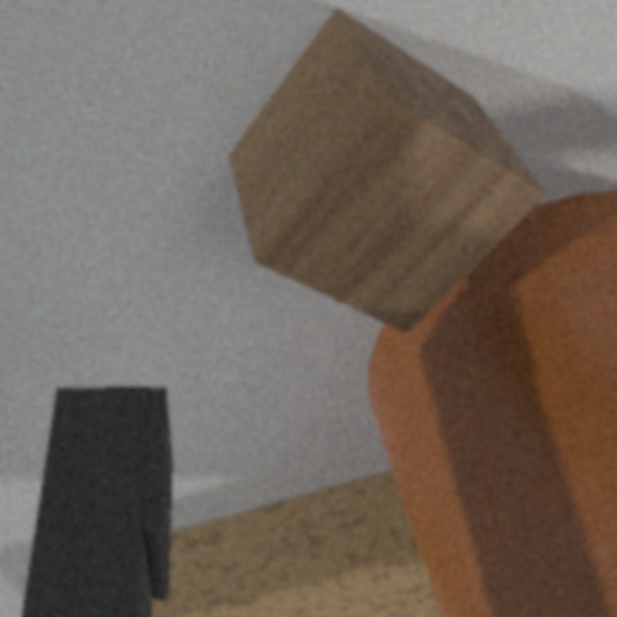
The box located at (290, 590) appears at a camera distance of 20.0 cm.
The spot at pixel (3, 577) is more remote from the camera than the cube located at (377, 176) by 9.7 cm.
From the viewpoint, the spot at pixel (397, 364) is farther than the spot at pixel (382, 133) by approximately 5.9 cm.
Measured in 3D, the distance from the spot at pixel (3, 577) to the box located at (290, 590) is 7.7 cm.
